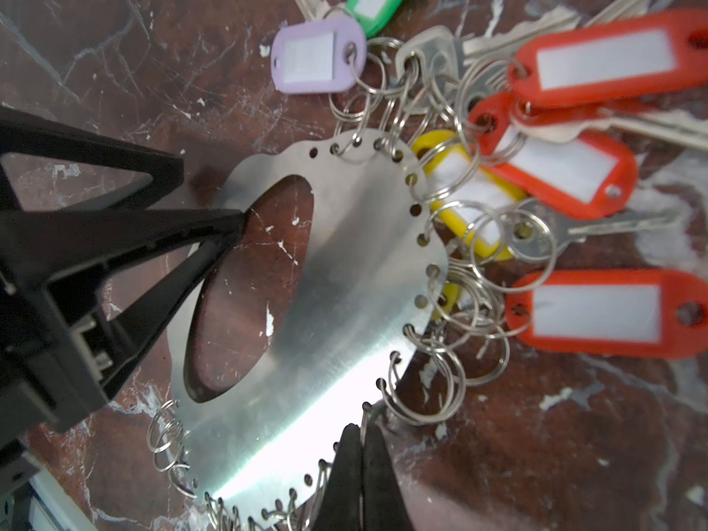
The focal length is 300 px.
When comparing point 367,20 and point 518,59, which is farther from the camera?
point 367,20

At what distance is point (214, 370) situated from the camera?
152 mm

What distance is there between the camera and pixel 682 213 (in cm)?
7.8

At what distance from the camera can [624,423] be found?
0.08m

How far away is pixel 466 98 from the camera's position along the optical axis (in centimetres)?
9.9

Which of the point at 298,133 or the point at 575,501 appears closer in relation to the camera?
the point at 575,501

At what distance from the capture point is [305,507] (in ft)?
0.40

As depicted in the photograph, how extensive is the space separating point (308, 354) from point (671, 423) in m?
0.11

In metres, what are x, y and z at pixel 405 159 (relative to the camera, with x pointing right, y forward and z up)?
(0.018, 0.103, 0.034)

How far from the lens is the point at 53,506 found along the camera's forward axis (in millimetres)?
226

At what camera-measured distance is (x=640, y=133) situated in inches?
3.19

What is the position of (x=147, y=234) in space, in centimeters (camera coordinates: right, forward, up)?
(-6.1, 9.0, 0.9)

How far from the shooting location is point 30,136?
102 mm

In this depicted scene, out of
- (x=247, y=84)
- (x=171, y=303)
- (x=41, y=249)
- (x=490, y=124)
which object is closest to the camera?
(x=41, y=249)

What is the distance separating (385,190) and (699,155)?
0.274ft

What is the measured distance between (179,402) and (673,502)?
7.75 inches

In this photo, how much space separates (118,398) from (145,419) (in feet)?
0.09

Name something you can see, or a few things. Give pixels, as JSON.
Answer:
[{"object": "split ring", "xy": [459, 390]}]
